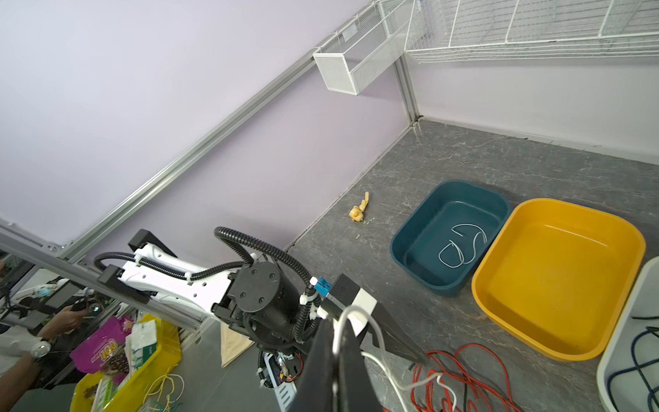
Query: How far into the scene is point column 406, row 135, counting from the camera? [inches] Return JSON.
Result: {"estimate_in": 34.1}
Query: From where this photo was taken, how far away is point column 587, row 152? [inches] Return JSON.
Result: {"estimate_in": 20.6}
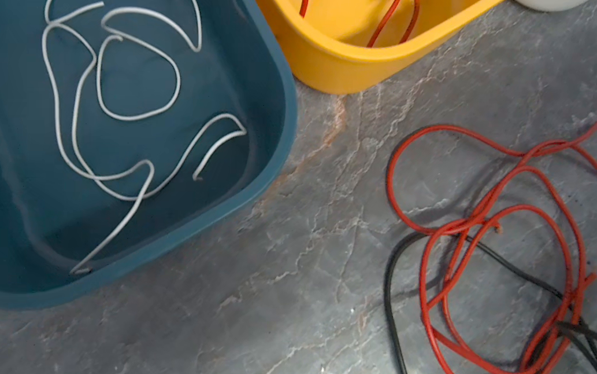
Query: How far into the scene is point column 100, row 264, counting from the camera? [inches] Return JSON.
Result: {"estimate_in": 7.9}
Query: From where this photo was taken, how far away is point column 248, row 15? [inches] Return JSON.
Result: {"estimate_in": 7.1}
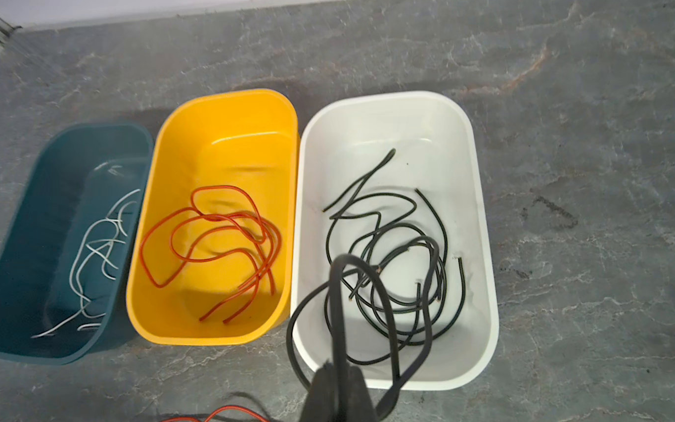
Query: How far into the scene is point column 317, row 118, counting from the camera? [inches] Return JSON.
Result: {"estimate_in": 13.2}
Query: From where this photo was taken, how far away is point column 260, row 211? [inches] Return JSON.
Result: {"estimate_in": 15.2}
